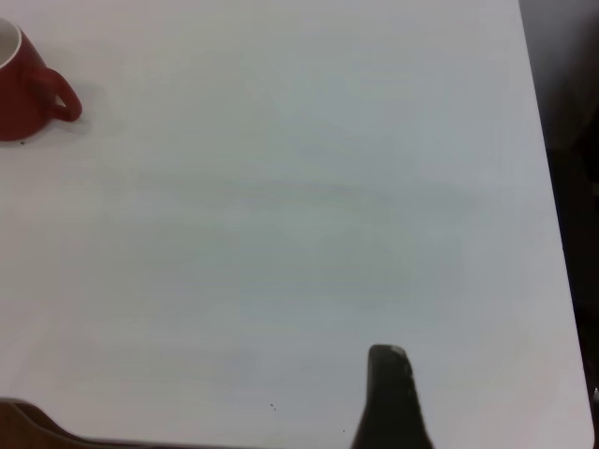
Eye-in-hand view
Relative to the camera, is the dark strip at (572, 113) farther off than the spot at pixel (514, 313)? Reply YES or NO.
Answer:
YES
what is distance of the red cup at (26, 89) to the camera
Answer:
approximately 52.2 centimetres
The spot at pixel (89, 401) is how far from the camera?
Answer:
approximately 45.5 centimetres
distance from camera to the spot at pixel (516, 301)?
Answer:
approximately 50.5 centimetres
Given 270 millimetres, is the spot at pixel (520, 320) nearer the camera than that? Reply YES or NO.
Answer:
NO
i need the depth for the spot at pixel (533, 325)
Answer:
approximately 49.4 centimetres
